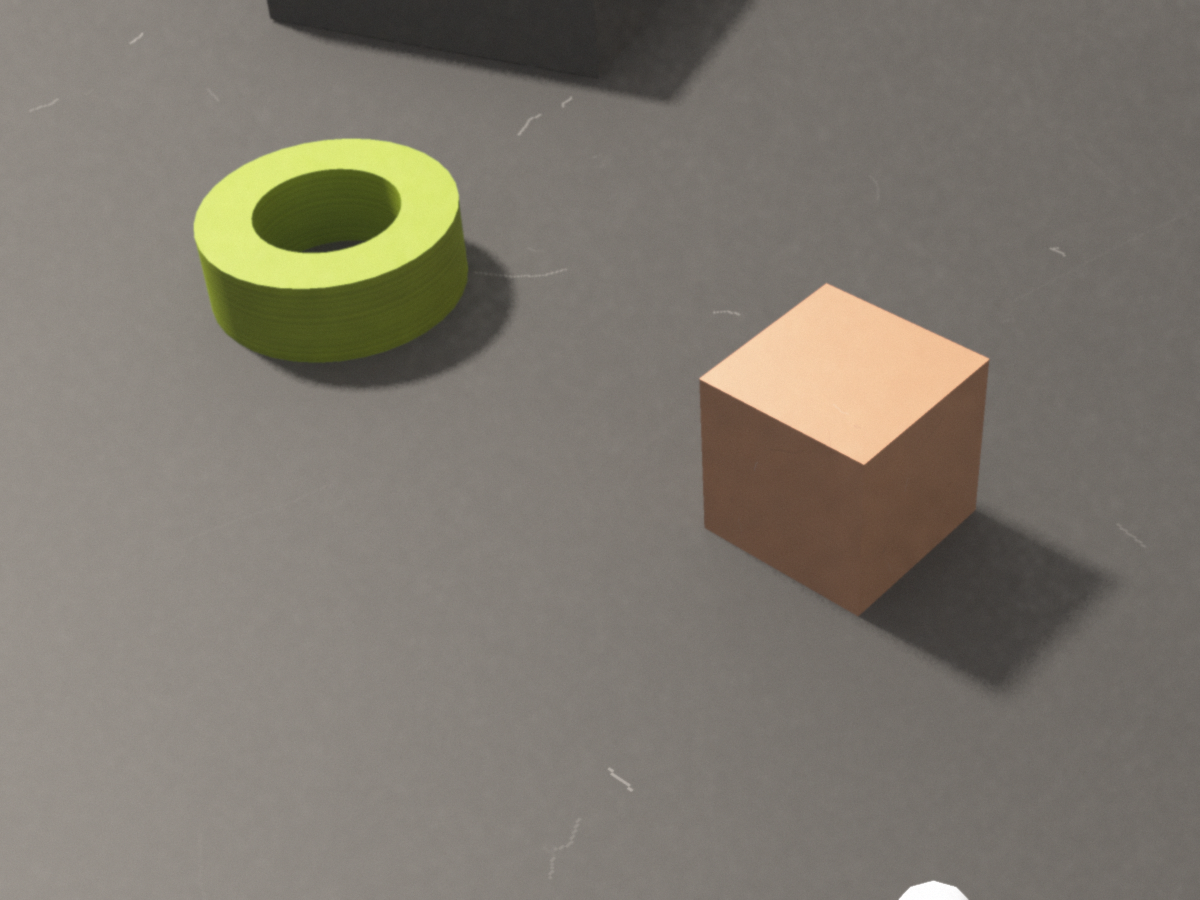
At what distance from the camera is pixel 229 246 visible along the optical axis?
1.310 feet

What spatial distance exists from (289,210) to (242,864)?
168mm

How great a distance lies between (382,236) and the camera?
39.9 centimetres

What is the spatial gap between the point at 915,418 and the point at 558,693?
0.076m

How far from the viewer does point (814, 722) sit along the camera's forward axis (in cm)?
31.7

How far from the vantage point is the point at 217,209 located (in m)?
0.410

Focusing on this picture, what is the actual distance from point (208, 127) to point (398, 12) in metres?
0.059

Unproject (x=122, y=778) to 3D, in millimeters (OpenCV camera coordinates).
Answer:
(-79, 54, 317)

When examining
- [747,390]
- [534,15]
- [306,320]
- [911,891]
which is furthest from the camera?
[534,15]

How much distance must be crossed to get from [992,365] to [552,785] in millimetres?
134

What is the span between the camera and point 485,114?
0.470 metres

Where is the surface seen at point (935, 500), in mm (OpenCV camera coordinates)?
(59, 9, 338)

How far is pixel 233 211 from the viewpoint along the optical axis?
16.11 inches

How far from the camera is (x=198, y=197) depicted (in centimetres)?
44.9

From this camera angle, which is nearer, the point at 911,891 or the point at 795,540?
the point at 911,891

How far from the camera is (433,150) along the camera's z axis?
18.05 inches

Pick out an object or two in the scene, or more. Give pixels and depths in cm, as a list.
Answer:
- block [842,445]: 31.6 cm

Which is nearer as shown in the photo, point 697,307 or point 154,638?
point 154,638
